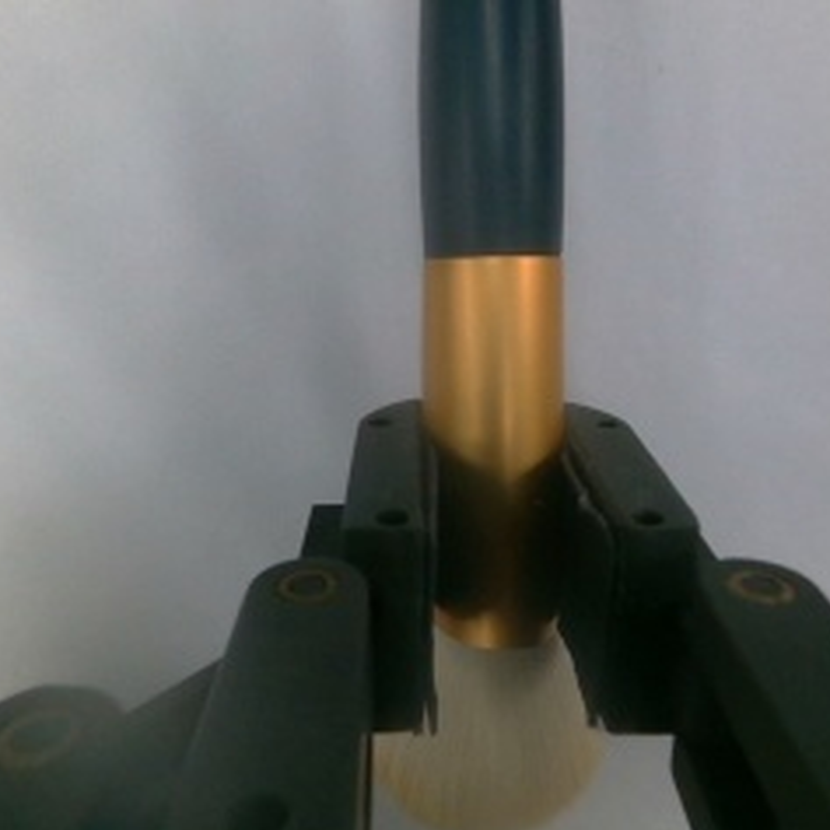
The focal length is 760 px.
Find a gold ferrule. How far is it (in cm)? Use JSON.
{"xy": [495, 295], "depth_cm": 7.2}
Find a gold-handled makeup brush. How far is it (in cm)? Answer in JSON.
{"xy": [485, 779], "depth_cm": 7.7}
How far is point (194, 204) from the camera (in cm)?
11.8
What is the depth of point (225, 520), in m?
0.13
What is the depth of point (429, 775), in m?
0.08
